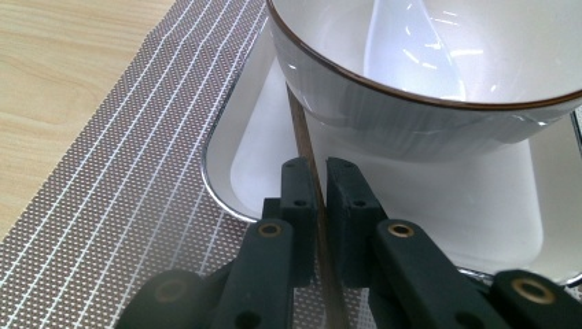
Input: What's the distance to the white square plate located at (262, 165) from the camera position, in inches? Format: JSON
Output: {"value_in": 5.5}
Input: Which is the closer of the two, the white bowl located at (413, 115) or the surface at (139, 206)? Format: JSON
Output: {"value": "white bowl located at (413, 115)"}
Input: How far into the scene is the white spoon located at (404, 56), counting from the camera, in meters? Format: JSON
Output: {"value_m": 0.129}
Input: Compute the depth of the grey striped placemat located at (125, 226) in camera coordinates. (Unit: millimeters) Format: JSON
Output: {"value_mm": 129}
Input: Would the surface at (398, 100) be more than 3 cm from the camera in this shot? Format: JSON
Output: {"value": true}
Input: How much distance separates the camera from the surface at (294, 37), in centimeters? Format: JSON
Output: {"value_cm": 8.5}
